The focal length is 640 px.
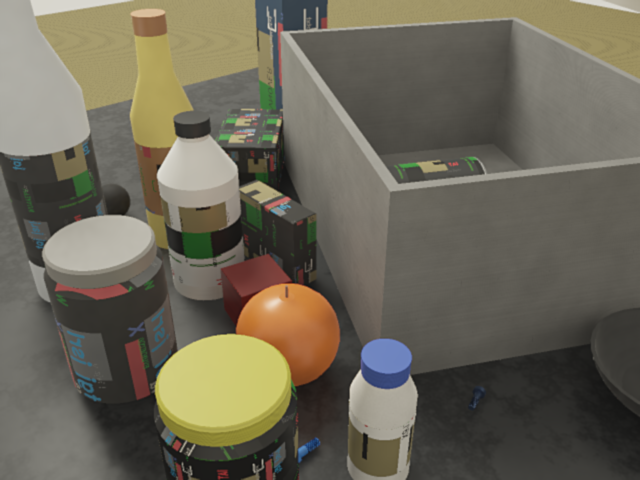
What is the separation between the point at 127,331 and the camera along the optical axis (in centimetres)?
44.4

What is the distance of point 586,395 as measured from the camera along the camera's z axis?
1.609 feet

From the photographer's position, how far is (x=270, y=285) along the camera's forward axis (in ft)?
1.75

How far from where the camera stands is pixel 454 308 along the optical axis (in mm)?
481

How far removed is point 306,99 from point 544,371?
34.0 centimetres

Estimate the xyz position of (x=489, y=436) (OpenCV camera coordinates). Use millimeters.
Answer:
(122, 141, 457)

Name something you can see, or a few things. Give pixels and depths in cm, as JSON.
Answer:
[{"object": "jar", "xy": [110, 306], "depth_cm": 42.8}, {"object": "bottle", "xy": [382, 413], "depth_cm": 38.1}]

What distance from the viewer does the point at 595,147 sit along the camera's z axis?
2.173 feet

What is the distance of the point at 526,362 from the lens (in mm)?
521

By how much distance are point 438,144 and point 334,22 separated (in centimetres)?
379.4

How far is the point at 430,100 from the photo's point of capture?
0.82 metres

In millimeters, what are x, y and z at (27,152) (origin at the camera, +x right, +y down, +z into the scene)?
(-231, -69, 502)

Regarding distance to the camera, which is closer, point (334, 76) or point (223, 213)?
point (223, 213)

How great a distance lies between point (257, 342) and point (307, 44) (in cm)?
46.3

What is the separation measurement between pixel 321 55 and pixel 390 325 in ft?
1.32

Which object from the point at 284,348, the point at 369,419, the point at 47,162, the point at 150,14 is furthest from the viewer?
the point at 150,14

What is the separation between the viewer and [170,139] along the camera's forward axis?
59.7cm

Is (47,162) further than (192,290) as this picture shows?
No
